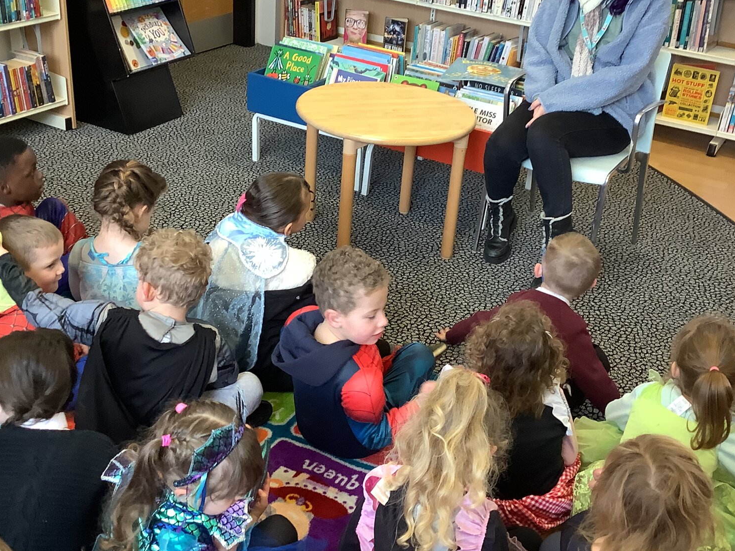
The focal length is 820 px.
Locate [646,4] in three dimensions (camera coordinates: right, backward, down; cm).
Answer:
(110, -322, -107)

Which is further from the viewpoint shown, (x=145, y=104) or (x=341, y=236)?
(x=145, y=104)

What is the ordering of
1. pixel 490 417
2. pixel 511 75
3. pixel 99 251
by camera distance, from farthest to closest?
pixel 511 75 → pixel 99 251 → pixel 490 417

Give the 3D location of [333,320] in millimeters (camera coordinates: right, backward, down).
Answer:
(-87, -2098, 113)

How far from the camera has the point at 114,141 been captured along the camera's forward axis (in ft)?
13.9

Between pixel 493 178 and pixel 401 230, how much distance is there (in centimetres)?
49

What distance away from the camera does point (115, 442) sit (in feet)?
6.82

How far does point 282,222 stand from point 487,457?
1.19 metres

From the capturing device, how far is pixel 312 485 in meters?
2.20

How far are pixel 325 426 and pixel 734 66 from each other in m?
3.59

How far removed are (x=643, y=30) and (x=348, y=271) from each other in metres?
1.89

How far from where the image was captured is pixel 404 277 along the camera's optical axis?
3.22 m

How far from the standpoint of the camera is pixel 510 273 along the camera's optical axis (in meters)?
3.31

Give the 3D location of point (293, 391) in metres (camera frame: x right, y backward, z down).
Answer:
(-0.22, -2.46, 0.34)

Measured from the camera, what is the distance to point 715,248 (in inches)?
143

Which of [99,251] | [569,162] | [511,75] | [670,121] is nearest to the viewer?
[99,251]

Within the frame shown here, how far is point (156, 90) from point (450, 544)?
11.8ft

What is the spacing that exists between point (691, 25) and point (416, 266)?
93.1 inches

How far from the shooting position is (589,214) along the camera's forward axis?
3834 millimetres

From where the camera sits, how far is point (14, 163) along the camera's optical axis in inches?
105

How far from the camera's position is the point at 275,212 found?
245cm

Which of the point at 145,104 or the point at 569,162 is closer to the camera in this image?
the point at 569,162
